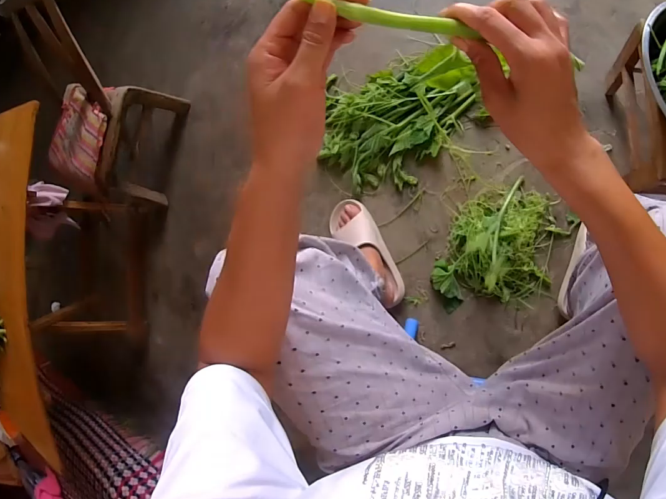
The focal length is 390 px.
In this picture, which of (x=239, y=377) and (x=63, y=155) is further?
(x=63, y=155)

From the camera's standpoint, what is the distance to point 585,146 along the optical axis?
21.7 centimetres

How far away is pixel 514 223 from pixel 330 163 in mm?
437

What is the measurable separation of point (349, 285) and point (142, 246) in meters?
0.88

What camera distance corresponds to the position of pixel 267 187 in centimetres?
26.8

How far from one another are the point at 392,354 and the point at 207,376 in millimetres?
250

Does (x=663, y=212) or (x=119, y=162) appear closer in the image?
(x=663, y=212)

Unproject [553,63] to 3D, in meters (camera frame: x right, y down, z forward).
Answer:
(0.135, -0.113, 0.188)

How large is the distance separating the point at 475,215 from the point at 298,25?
634mm

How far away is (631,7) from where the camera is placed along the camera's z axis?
59.1 cm

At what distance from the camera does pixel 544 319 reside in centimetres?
71.4

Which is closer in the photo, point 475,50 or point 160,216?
point 475,50

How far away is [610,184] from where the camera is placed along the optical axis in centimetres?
21.4

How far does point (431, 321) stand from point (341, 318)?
416mm

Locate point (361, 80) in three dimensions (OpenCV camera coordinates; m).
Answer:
(0.064, -0.400, 0.850)

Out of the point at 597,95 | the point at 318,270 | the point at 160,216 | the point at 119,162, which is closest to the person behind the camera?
the point at 318,270

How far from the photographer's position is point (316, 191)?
3.001 feet

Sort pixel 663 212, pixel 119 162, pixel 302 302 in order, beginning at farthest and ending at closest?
pixel 119 162, pixel 302 302, pixel 663 212

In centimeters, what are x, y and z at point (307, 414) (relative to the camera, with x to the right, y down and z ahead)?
(-3.4, 20.1, 43.6)

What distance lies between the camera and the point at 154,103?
0.94m

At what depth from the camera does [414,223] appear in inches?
32.53

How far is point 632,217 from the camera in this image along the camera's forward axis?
0.21 metres

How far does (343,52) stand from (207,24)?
1.797 ft
